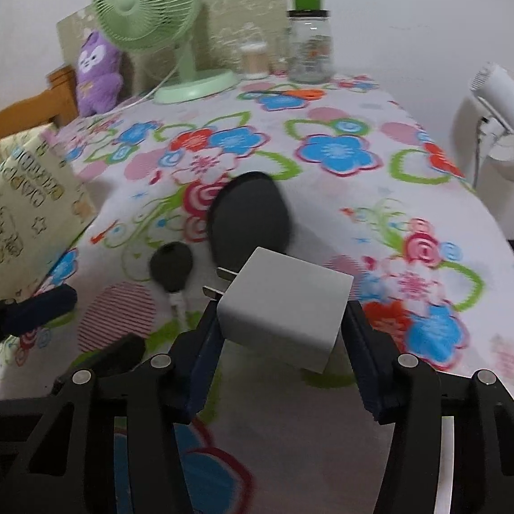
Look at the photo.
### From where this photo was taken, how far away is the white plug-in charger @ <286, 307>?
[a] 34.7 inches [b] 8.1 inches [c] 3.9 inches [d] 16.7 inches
c

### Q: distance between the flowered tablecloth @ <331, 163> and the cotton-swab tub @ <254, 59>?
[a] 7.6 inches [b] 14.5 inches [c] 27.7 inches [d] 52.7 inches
b

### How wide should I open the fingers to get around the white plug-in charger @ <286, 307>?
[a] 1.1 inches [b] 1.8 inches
b

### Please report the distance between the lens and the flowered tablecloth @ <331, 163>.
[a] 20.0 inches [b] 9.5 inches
b

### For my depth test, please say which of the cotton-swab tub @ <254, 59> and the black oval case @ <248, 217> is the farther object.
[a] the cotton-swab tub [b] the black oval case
a

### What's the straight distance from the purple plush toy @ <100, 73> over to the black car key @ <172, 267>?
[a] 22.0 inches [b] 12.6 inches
a

